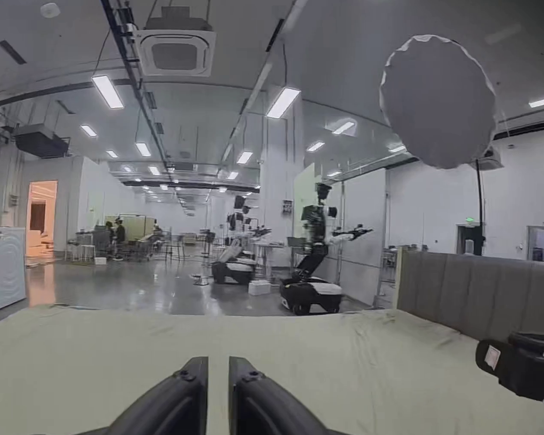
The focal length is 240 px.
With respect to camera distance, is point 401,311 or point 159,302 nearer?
point 401,311

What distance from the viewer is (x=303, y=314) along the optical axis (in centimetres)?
262.7

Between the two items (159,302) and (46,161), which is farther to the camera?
(46,161)

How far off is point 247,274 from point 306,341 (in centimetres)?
335.9

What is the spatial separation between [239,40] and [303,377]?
20.582 feet

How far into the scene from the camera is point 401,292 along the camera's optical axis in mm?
1307

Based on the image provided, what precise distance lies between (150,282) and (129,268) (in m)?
1.660

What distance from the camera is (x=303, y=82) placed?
6.445m

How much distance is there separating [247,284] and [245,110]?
4.788 m

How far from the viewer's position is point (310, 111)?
783.7cm

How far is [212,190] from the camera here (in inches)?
319.26

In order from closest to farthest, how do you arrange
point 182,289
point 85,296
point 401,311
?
1. point 401,311
2. point 85,296
3. point 182,289

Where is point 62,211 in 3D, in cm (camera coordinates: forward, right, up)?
(524.4, -592.0, 40.1)

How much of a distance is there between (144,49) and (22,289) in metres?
3.408

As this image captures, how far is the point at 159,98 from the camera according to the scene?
6720 millimetres

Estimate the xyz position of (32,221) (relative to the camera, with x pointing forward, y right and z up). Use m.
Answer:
(5.011, -7.231, 0.197)

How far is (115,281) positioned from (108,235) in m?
2.858

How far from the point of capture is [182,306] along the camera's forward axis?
2.579 m

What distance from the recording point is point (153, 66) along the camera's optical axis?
293.4 cm

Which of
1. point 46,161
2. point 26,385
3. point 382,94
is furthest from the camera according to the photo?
point 46,161

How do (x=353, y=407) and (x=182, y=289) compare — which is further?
(x=182, y=289)

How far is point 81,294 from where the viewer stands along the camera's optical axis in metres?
2.398

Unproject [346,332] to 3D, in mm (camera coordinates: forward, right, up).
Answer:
(919, 326, -458)
